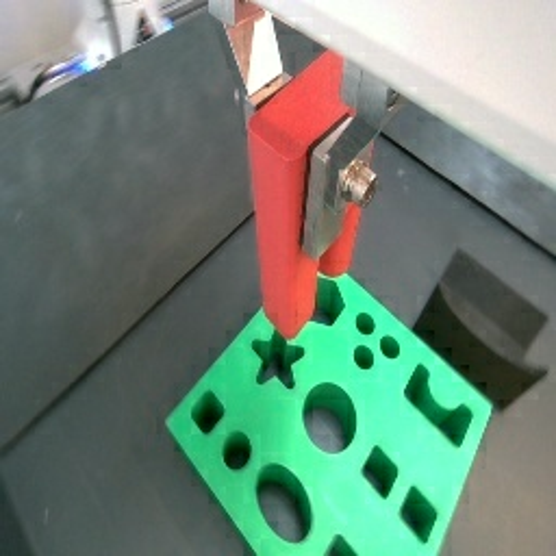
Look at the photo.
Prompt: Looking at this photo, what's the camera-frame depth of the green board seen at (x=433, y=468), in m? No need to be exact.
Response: 0.31 m

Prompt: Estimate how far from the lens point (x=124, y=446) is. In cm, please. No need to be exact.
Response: 36 cm

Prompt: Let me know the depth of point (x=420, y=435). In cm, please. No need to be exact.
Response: 32 cm

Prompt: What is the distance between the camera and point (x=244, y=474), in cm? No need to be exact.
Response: 30 cm

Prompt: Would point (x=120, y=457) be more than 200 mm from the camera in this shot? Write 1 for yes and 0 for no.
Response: 1

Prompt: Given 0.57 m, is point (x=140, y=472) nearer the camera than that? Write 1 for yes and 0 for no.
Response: 1

